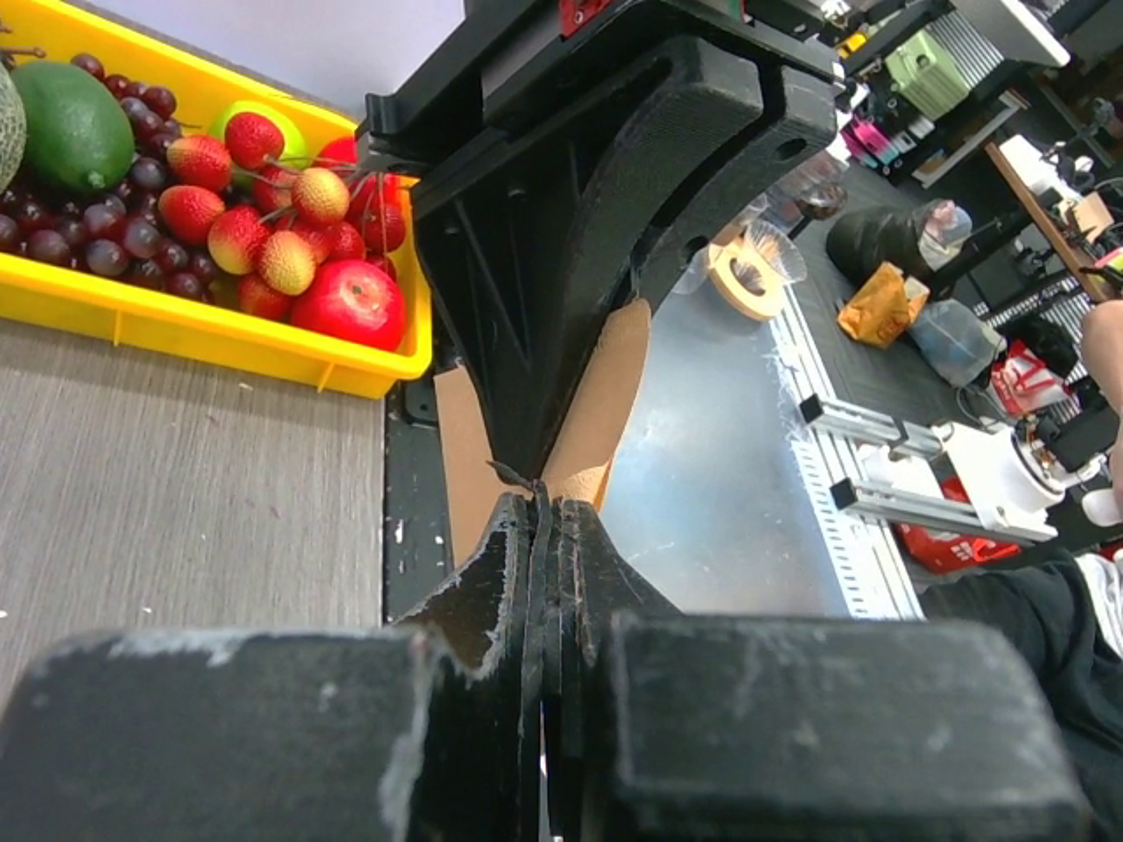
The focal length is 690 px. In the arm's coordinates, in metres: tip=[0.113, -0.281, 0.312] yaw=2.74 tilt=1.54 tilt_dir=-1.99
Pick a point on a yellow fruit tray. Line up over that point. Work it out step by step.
Yellow fruit tray: at (48, 297)
Spot straight below the gripper: (275, 766)
Offset right in the image ≈ -0.185 m
Offset up in the image ≈ 0.215 m
Image right, in the arm's axes = (cos(yaw), sin(yaw)) = (cos(2.74), sin(2.74)) = (-0.920, 0.391)
Image up, in the arm's axes = (-sin(yaw), cos(yaw)) = (-0.391, -0.920)
Move = offset right * image right + offset up * image up = -0.185 * (-0.920, 0.391) + 0.215 * (-0.391, -0.920) = (0.086, -0.270) m
Goal = tip + move = (0.113, -0.281) + (0.086, -0.270) = (0.199, -0.551) m
Distance to move = sqrt(0.086^2 + (-0.270)^2) = 0.283 m
Lined up to begin with (within 0.02 m)? 0.283 >= 0.02, so no
